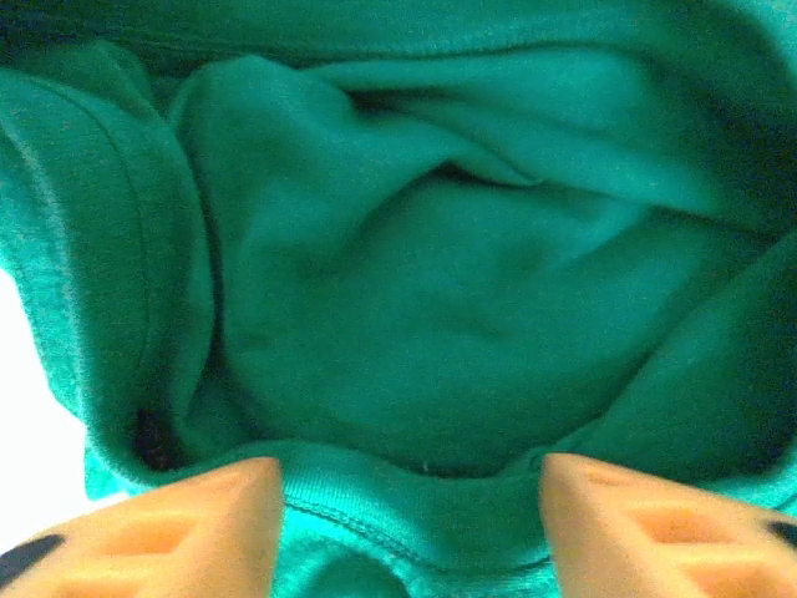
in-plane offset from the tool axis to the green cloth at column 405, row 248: 0.1 centimeters left, 3.3 centimeters up.
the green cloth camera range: 11.4 centimeters.
